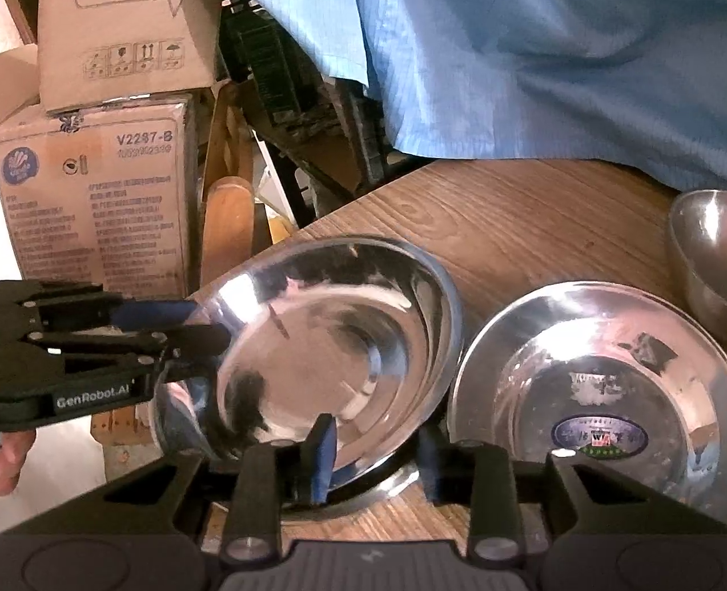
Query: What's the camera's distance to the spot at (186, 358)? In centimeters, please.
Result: 19.8 centimeters.
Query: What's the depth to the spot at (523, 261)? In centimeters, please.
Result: 26.6 centimeters.
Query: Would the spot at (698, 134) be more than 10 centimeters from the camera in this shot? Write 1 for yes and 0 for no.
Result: 1
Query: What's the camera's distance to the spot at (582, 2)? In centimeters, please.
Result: 24.5 centimeters.
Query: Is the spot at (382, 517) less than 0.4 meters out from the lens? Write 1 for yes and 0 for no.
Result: 1
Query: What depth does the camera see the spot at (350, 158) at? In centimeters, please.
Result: 49.0 centimeters.
